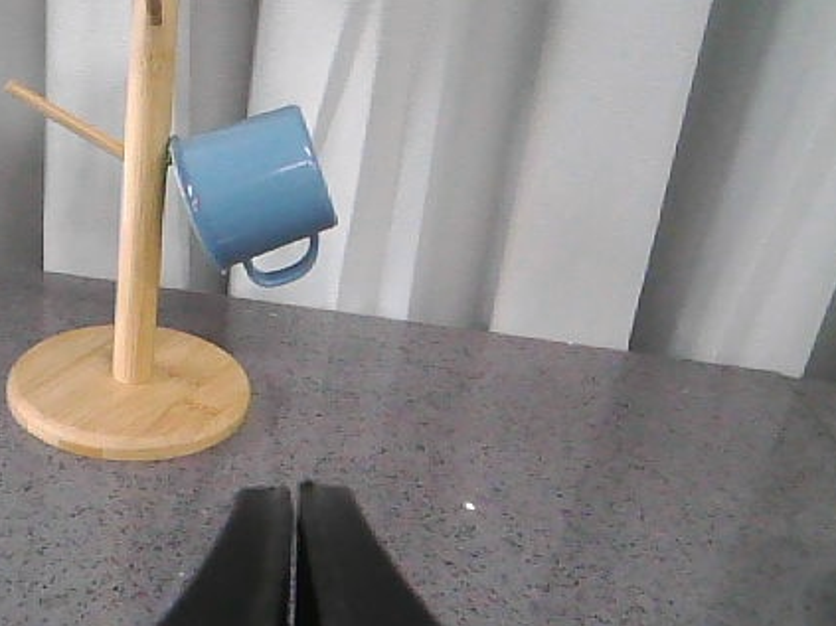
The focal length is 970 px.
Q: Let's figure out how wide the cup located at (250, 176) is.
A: 67 mm
